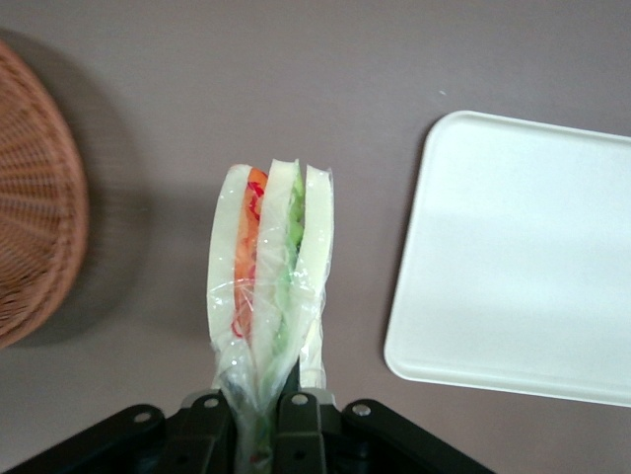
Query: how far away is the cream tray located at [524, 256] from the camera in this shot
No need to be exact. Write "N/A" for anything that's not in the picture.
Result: 37 centimeters.
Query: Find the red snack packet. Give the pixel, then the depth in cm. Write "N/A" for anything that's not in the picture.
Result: N/A
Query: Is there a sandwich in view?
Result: Yes.
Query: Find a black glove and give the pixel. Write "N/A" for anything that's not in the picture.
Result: N/A
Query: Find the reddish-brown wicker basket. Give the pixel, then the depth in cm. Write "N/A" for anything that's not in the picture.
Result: [34, 197], 34 centimeters
